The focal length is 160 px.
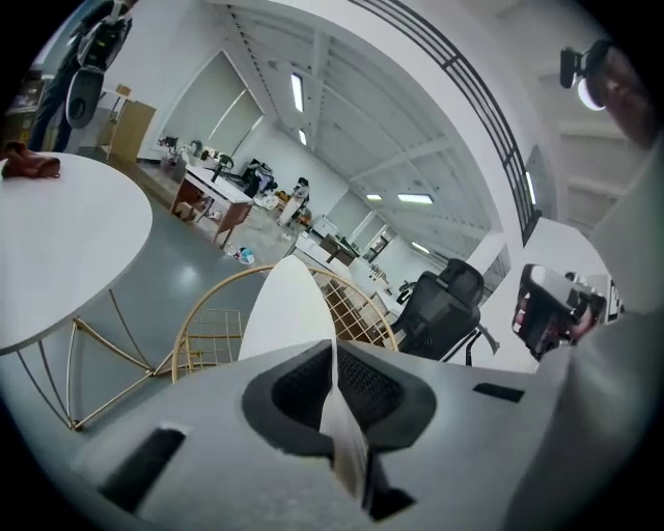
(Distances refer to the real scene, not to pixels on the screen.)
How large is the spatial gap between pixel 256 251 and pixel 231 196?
1207 mm

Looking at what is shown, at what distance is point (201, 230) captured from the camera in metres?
1.433

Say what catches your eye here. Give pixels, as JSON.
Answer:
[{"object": "cushion", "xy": [285, 311]}]

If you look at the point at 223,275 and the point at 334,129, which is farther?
the point at 334,129

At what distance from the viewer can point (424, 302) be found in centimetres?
82.4

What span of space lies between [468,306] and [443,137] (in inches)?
83.88

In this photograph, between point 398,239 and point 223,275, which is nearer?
point 223,275

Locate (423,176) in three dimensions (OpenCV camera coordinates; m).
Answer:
(1.772, -1.691, 2.546)

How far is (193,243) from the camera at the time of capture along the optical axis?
1.055m

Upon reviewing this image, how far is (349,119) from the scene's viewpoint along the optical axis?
243.7 centimetres

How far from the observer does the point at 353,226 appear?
5445mm

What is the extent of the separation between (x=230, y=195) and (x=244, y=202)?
20.9 cm

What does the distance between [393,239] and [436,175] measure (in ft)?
9.839

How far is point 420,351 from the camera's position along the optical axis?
74.0cm

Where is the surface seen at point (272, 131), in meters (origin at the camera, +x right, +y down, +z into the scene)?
(-2.126, -4.739, 4.375)

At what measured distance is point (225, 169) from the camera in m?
4.022

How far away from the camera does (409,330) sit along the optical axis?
84.8cm

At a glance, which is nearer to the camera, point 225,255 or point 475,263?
point 225,255
